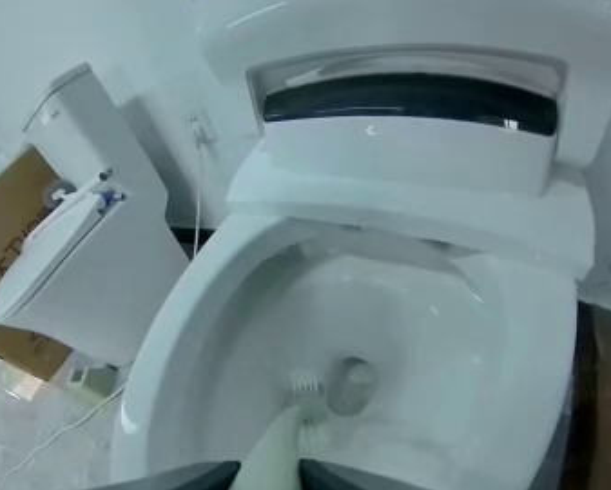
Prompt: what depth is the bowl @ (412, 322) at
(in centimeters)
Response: 35.2 centimeters

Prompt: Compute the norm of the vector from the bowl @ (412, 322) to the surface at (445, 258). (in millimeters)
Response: 101 millimeters

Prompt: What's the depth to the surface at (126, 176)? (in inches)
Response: 24.4 inches

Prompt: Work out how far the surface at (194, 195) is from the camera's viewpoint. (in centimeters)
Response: 85.7 centimeters

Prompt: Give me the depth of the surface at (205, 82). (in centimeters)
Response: 57.4 centimeters

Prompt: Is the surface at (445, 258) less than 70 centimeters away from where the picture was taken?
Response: yes

